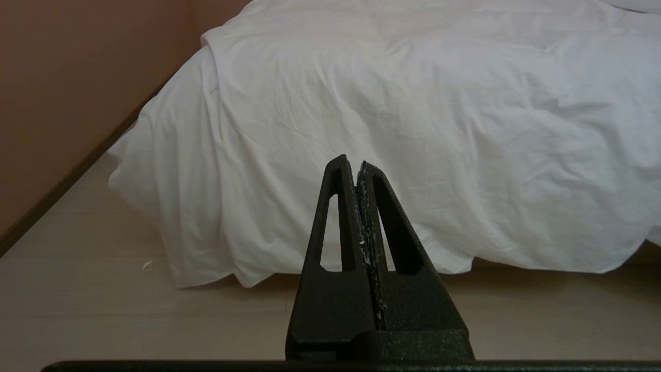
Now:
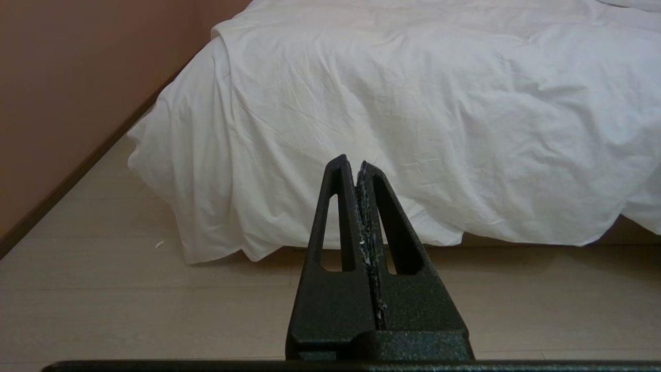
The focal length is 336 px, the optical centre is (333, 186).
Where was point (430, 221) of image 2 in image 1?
[437, 247]
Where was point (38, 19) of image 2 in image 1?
[19, 24]
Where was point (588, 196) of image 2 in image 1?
[612, 221]
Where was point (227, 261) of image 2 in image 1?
[218, 285]
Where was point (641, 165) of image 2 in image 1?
out of view
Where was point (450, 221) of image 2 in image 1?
[459, 247]
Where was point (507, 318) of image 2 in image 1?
[519, 348]
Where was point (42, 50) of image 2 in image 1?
[23, 57]
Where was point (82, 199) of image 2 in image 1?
[67, 214]
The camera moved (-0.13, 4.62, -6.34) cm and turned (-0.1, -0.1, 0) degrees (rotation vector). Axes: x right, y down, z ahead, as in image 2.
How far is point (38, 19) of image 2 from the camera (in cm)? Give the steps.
Match in image 1: (19, 24)
Lens distortion: small
Corrected for the turn = (19, 24) rotated by (0.1, 0.1, 0) degrees = (20, 24)
Parallax in x = 20 - 38 = -18 px
Pixels from centre = 20 - 333 = -313 px
Depth = (focal length · move right - pixels from centre · move ahead) / parallax = (336 · (-0.13) - (-313) · (-6.34)) / (-18) = (-43.68 - 1984.42) / (-18) = -2028.1 / (-18) = 112.7 cm
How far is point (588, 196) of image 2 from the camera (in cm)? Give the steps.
Match in image 1: (612, 221)
Lens distortion: small
Corrected for the turn = (612, 221) rotated by (0.1, 0.1, 0) degrees = (613, 220)
Parallax in x = 613 - 588 = 25 px
Pixels from centre = 613 - 333 = 280 px
Depth = (focal length · move right - pixels from centre · move ahead) / parallax = (336 · (-0.13) - 280 · (-6.34)) / 25 = (-43.68 - (-1775.2)) / 25 = 1731.52 / 25 = 69.3 cm
